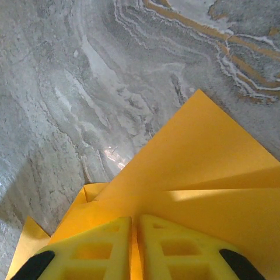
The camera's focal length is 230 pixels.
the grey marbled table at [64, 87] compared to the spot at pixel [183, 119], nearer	spot at pixel [183, 119]
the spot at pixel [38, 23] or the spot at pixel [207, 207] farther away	spot at pixel [38, 23]
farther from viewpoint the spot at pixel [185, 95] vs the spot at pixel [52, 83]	spot at pixel [52, 83]
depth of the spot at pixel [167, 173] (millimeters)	86
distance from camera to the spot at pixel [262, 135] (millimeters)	72
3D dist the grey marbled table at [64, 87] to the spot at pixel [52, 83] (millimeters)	8
